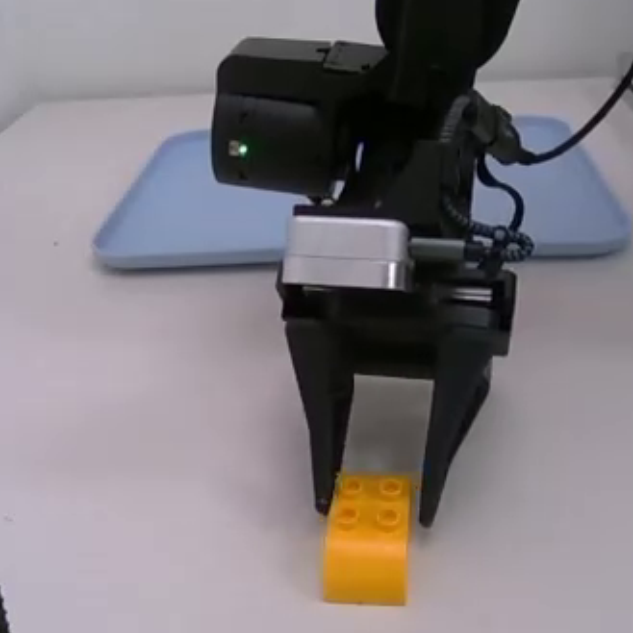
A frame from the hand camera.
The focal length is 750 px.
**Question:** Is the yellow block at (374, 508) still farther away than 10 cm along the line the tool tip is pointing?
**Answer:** yes

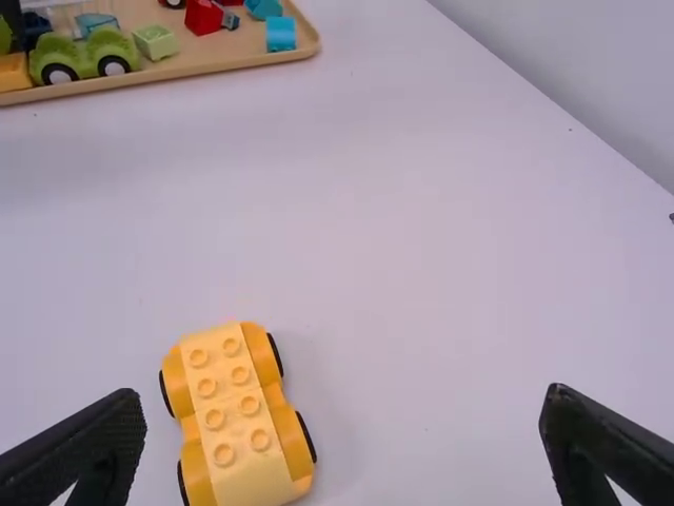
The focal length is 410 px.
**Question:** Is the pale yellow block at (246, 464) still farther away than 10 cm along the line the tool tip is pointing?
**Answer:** no

